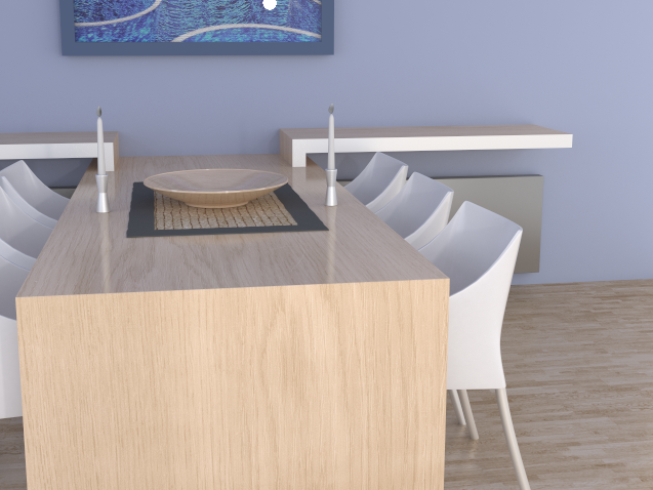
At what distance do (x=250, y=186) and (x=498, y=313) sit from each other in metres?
1.16

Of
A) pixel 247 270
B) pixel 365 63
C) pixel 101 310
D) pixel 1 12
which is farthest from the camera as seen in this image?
pixel 365 63

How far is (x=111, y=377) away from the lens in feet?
6.89

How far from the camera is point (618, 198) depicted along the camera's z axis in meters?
4.78

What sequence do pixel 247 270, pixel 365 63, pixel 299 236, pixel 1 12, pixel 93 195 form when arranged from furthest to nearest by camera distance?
pixel 365 63 > pixel 1 12 > pixel 93 195 > pixel 299 236 > pixel 247 270

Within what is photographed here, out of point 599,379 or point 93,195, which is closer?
point 93,195

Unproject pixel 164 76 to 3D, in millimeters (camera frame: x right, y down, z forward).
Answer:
(-762, -793, 4234)

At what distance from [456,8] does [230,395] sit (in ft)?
9.30

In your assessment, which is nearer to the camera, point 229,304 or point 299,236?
point 229,304

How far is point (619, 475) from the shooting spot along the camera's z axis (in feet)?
9.05

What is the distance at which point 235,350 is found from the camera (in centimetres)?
214

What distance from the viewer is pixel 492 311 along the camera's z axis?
2.41 meters

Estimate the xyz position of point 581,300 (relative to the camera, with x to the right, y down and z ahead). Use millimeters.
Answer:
(1256, 274, 4511)

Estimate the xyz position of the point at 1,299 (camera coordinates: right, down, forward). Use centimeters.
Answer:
(-93, 16, 261)

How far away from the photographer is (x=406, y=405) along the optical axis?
7.37 ft

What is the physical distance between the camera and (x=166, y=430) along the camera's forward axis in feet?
7.06

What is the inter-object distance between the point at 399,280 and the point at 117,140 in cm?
235

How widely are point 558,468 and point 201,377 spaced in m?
1.25

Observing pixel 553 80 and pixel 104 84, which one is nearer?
pixel 104 84

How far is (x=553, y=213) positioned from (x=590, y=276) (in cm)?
42

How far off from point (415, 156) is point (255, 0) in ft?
3.61

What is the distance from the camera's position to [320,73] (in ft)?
14.3

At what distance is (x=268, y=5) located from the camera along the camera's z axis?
4174 mm
